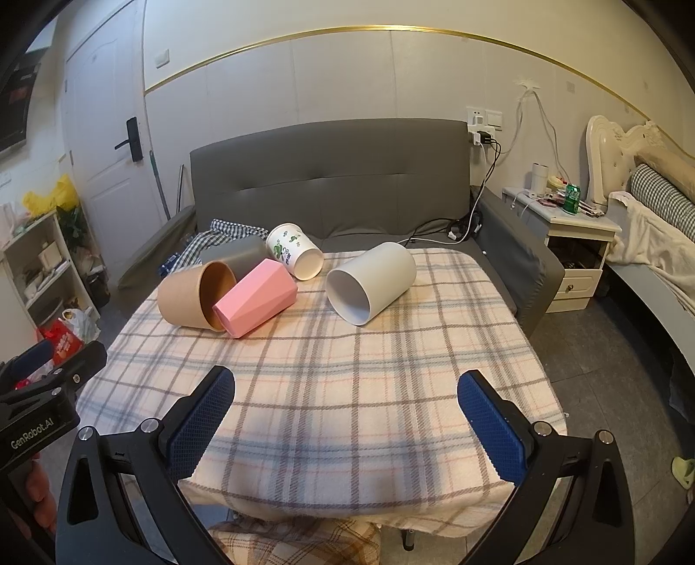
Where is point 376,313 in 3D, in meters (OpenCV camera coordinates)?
(0.032, 0.023, 0.297)

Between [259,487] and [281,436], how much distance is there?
5.2 centimetres

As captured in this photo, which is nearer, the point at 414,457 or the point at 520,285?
the point at 414,457

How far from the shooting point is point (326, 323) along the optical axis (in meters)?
0.321

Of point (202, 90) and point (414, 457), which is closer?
point (414, 457)

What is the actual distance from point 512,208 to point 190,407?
1.215 m

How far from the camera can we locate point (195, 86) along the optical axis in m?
0.782

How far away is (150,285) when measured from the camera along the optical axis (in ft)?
2.592

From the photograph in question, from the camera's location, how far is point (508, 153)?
91.1cm

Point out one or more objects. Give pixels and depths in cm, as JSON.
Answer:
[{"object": "plaid-covered table", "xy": [348, 383], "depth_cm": 24.7}, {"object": "white flower-printed cup", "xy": [293, 250], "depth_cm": 37.7}, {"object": "brown paper cup", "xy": [183, 296], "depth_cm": 27.2}, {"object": "grey cup", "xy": [237, 257], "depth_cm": 37.5}, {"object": "plain white cup", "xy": [369, 283], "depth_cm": 28.0}, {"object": "pink faceted cup", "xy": [256, 298], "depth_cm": 29.7}]

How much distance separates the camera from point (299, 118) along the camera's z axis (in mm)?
905

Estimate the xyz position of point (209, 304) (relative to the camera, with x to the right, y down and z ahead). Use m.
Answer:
(-0.198, 0.018, 0.349)

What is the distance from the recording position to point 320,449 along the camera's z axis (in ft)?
0.626

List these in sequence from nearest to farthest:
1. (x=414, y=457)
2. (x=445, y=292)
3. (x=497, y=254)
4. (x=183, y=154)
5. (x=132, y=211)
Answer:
(x=414, y=457)
(x=445, y=292)
(x=497, y=254)
(x=183, y=154)
(x=132, y=211)

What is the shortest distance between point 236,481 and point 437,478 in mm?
159

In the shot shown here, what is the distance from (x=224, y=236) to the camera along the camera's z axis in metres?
0.965

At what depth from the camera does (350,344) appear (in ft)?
0.949

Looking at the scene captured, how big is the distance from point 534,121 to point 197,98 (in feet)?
4.960
